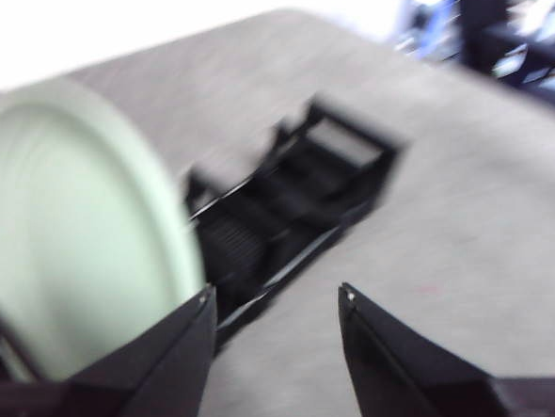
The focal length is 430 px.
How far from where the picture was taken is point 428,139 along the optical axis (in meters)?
0.577

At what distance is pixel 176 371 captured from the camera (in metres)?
0.094

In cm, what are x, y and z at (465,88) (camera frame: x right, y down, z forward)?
(30.6, -19.7, 70.1)

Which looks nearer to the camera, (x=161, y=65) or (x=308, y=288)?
(x=308, y=288)

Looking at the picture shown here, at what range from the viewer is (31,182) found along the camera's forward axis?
26.7 cm

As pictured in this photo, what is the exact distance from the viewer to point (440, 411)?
7.0cm

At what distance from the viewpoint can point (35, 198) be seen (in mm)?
270

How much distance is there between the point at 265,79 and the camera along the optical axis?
0.637 m

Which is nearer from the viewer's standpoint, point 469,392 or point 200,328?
point 469,392

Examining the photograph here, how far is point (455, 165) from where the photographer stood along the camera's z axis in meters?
0.541

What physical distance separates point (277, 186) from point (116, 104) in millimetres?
252

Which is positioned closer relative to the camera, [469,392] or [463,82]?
[469,392]

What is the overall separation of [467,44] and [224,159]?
1.088 m

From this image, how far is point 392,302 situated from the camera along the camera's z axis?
37.5 centimetres

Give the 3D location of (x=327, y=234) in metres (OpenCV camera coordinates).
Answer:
(0.047, 0.024, 0.395)

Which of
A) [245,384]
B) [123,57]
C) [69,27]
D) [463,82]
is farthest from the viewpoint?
[463,82]

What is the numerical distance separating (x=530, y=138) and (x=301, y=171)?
0.376 metres

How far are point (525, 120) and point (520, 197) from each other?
202mm

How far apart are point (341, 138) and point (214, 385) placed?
0.898 ft

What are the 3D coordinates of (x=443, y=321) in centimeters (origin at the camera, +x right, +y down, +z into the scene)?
(14.2, 9.7, 36.7)

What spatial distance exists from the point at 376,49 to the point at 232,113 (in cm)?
34.9

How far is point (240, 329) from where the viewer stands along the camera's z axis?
33.9 centimetres

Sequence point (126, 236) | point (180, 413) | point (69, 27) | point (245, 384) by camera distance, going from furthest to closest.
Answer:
point (69, 27), point (245, 384), point (126, 236), point (180, 413)
